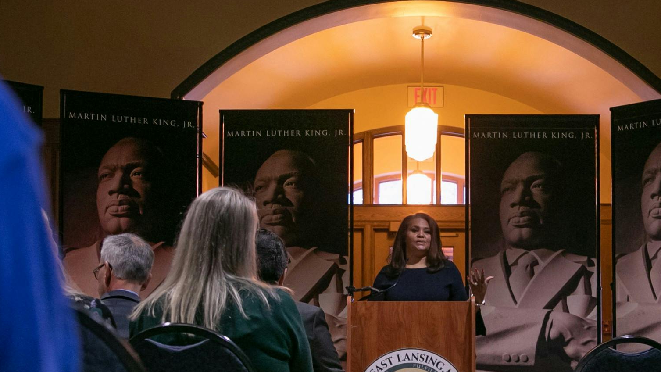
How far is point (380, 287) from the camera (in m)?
3.870
